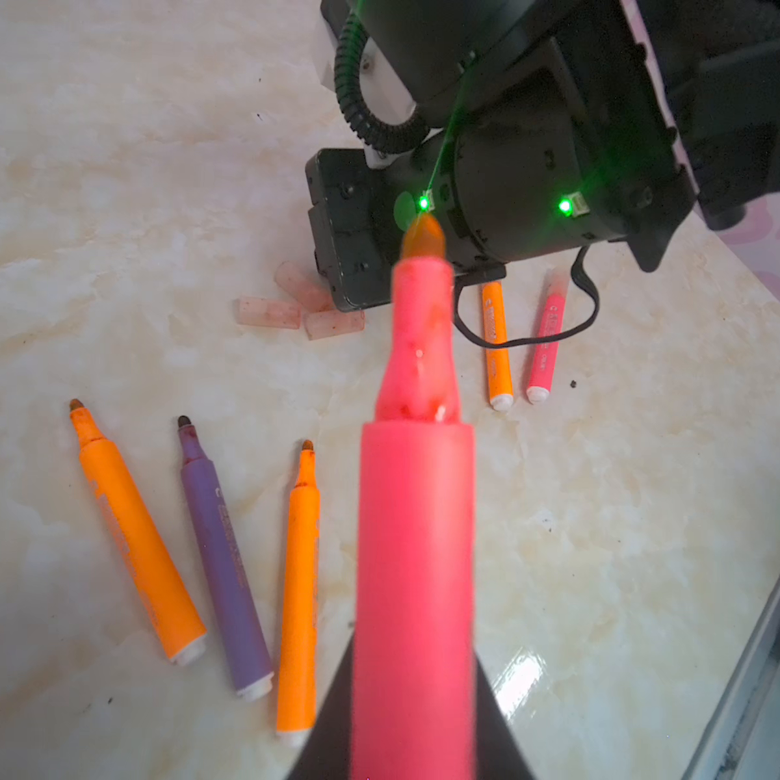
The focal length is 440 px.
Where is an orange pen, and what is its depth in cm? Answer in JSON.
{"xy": [160, 586], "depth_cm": 17.9}
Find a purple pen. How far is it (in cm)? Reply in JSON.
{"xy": [247, 654], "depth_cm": 17.8}
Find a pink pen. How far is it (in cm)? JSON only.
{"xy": [537, 375], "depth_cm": 30.6}
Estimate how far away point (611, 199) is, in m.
0.134
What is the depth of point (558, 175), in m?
0.133
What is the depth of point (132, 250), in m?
0.260
